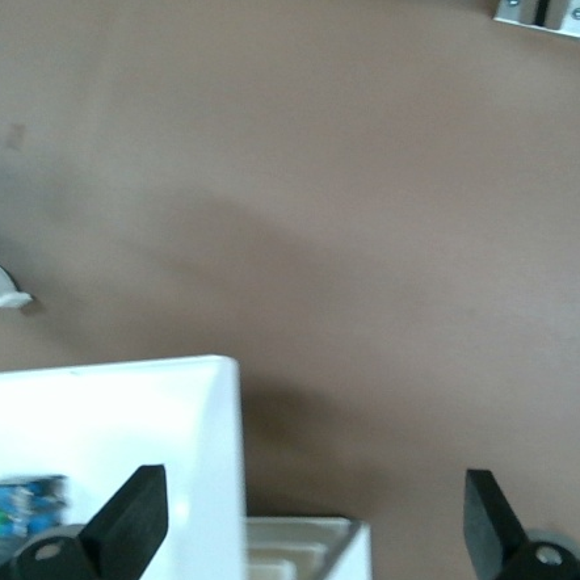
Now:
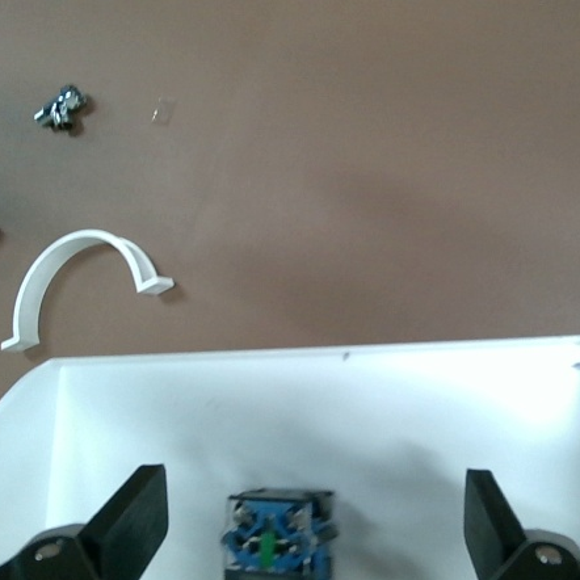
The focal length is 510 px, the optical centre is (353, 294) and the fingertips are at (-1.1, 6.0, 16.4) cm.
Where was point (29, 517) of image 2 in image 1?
out of view
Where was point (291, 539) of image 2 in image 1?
[14, 513]
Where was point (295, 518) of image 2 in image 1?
[17, 498]
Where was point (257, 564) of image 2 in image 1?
out of view
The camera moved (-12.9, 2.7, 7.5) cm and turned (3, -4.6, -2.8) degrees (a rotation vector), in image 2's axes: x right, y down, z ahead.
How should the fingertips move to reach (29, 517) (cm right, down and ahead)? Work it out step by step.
Match in image 1: out of view, so can't triangulate
Depth by eye ≈ 23.0 cm
Right of the camera ≈ -14.8 cm
Down from the camera ≈ 10.2 cm
Offset = (right, down, depth) - fingertips = (-14.8, 10.2, 23.0) - (-1.1, 6.0, 16.4) = (-13.7, 4.2, 6.6) cm
Would closing now pinch that exact spot? no
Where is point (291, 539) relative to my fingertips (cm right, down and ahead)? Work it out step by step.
Match in image 1: (14, 513)
Lens distortion: small
Corrected for the turn = (14, 513) rotated by (-3, 4.6, 2.8) degrees = (53, 518)
Shift in x = 53 - 291 = -238 px
Pixels from centre = 53 - 353 = -300 px
Depth = (focal length · move right - pixels from centre · move ahead) / shift = (510 · (-12.9) - (-300) · 7.5) / (-238) = (-6579 - (-2250)) / (-238) = -4329 / (-238) = 18.2 cm
Right of the camera = (x - centre x) · depth / focal length = (291 - 353) · 18.2 / 510 = -2.2 cm
Down from the camera = (y - centre y) · depth / focal length = (539 - 294) · 18.2 / 510 = 8.7 cm
Offset = (right, down, depth) - fingertips = (-2.2, 8.7, 18.2) - (-1.1, 6.0, 16.4) = (-1.1, 2.7, 1.8) cm
Would closing now pinch that exact spot? no
